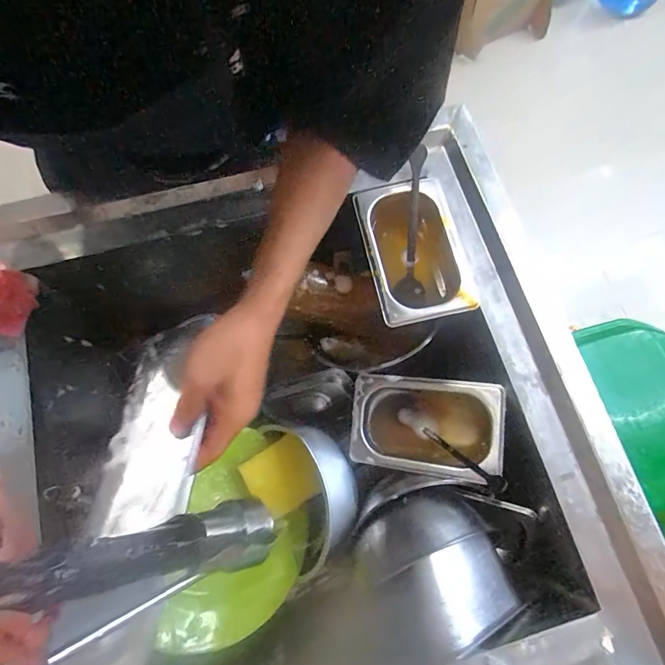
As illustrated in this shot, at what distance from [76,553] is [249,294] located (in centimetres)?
19.5

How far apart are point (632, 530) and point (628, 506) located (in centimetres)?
2.2

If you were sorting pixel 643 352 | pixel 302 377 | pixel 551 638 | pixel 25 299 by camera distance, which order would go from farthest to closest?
1. pixel 643 352
2. pixel 302 377
3. pixel 25 299
4. pixel 551 638

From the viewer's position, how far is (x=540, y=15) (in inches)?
74.60

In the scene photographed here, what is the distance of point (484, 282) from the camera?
506 millimetres

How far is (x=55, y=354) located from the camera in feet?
1.64

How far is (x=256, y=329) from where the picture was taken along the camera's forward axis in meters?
0.32

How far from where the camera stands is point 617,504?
42.1 centimetres

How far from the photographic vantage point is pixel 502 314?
490 millimetres

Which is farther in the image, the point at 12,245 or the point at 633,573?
the point at 12,245

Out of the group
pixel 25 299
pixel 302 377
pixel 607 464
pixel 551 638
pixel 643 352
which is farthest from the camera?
pixel 643 352

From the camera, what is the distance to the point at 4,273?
0.48 m

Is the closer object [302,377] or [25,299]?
[25,299]

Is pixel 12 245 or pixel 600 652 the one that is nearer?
pixel 600 652

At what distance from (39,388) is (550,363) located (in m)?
0.58

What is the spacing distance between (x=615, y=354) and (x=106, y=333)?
0.88 m

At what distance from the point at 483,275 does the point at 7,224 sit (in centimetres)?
56.6

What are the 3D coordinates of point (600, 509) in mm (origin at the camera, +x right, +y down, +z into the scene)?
(273, 180, 428)

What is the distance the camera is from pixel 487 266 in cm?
50.9

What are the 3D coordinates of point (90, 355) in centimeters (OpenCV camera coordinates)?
(-30.1, 2.9, 52.4)

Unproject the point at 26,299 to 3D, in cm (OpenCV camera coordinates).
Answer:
(-35.2, -3.8, 48.3)

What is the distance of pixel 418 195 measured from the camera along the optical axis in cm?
53.3

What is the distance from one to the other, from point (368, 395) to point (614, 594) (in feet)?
1.03
